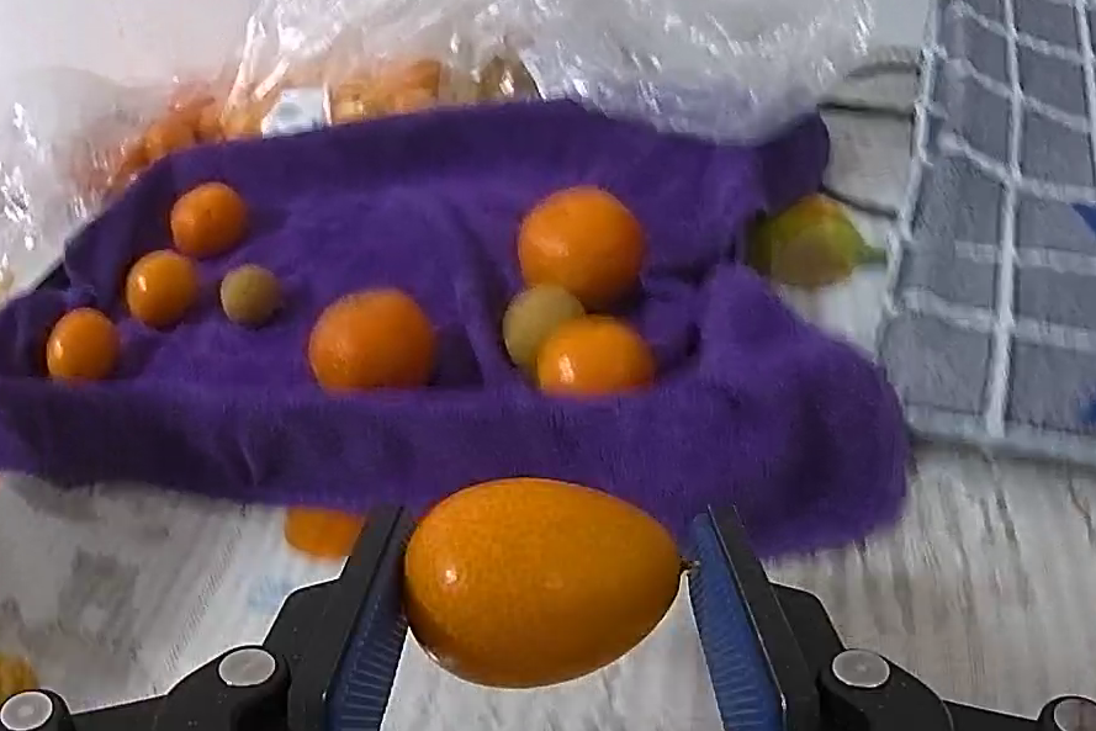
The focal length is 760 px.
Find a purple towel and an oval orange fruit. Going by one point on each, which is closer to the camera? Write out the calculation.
Purple towel: at (768, 417), depth ≈ 17.0 cm
Oval orange fruit: at (528, 583), depth ≈ 9.6 cm
Compare the depths: 9.6 < 17.0
Closer to the camera: oval orange fruit
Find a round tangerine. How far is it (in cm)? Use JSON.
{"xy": [158, 277], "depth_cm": 30.2}
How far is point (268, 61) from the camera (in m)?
0.474
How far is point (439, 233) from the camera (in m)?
0.321
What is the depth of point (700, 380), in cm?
17.8
